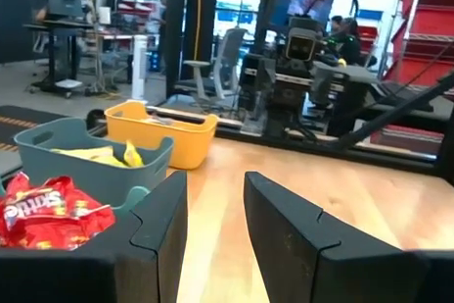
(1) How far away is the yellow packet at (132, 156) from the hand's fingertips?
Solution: 36.4 cm
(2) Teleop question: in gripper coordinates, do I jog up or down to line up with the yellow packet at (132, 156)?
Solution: down
